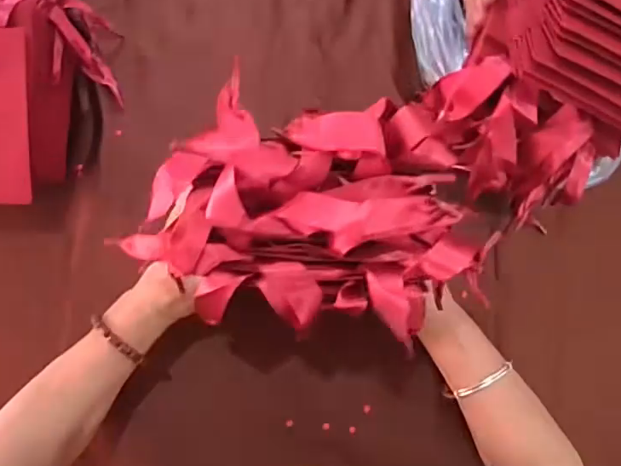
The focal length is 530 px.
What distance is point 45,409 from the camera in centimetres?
31.6

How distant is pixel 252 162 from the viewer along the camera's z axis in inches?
10.08

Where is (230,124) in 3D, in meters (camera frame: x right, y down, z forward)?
(-0.041, -0.057, 0.265)

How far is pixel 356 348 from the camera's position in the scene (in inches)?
16.48

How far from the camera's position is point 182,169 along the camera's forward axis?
271 mm

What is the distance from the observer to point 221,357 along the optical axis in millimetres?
405

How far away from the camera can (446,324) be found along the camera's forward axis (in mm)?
375

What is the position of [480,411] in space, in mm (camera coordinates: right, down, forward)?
(130, 130, 364)

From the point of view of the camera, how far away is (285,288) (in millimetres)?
286

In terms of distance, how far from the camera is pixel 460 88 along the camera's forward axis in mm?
365

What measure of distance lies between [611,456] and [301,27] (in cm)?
50.8

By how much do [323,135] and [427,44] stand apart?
22.6 centimetres

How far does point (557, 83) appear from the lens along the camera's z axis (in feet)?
1.041

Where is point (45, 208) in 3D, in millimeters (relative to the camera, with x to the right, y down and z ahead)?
(-228, -26, 414)
